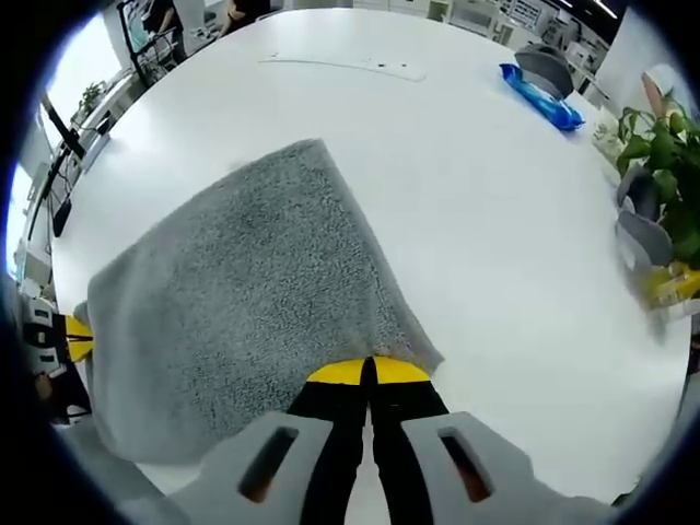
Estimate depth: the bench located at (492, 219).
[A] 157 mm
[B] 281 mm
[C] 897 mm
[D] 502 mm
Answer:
[A] 157 mm
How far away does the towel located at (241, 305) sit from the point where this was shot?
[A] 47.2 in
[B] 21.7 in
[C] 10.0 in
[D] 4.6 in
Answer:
[D] 4.6 in
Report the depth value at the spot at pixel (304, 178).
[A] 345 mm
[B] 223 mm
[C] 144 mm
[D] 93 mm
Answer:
[C] 144 mm
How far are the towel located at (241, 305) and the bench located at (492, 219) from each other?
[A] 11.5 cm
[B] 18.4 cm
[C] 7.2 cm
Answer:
[B] 18.4 cm
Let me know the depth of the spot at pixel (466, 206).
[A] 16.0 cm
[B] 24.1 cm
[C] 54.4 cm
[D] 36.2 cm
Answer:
[A] 16.0 cm
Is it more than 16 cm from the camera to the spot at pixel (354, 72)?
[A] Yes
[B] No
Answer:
[A] Yes
